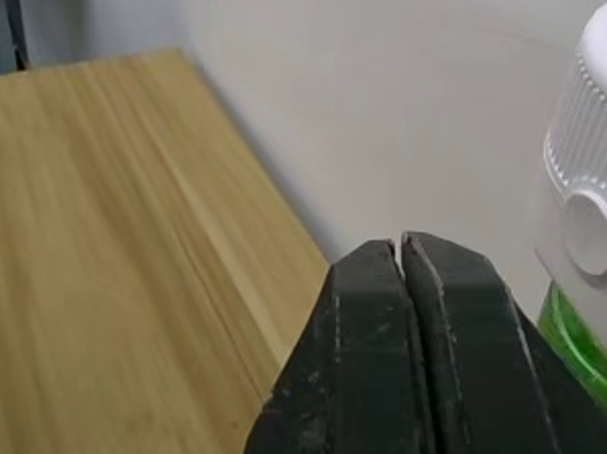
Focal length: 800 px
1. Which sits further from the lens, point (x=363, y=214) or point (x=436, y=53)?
Point (x=363, y=214)
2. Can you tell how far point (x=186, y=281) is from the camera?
Roughly 17.1 in
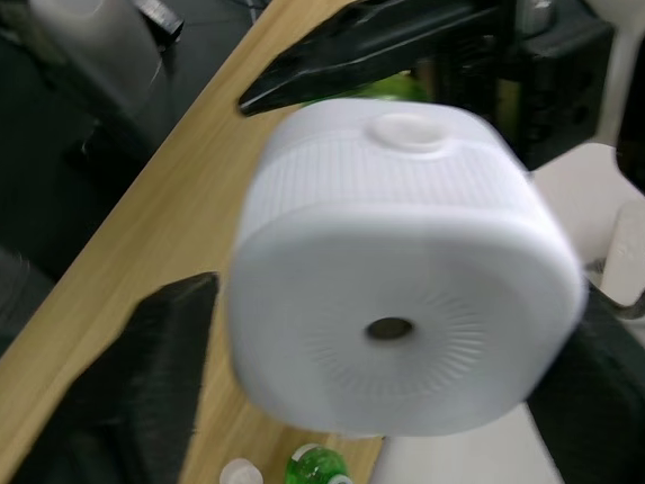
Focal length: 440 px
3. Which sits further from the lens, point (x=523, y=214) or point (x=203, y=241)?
Point (x=203, y=241)
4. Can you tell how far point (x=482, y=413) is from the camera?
Roughly 3.3 in
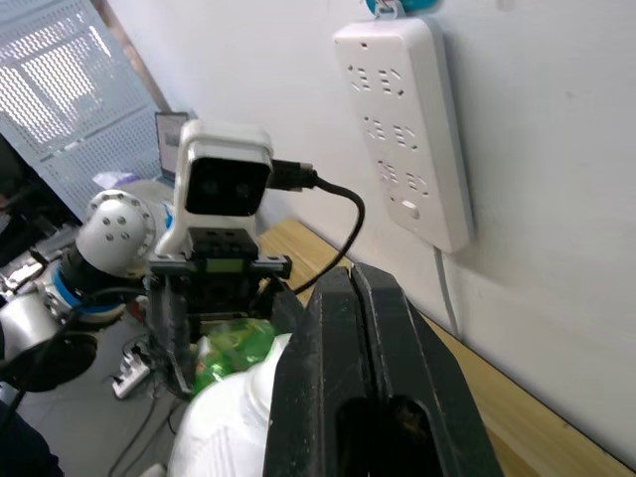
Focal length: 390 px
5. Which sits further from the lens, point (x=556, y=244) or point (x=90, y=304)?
Point (x=90, y=304)
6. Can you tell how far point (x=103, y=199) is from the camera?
Roughly 11.5 in
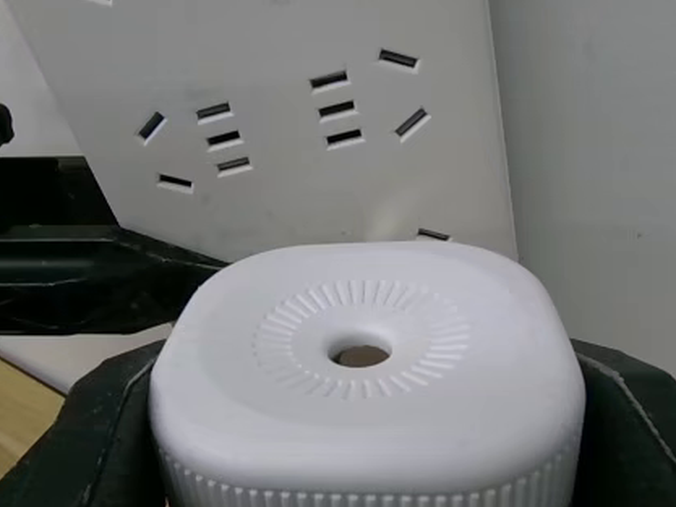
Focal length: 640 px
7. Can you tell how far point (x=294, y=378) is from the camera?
Roughly 3.1 in
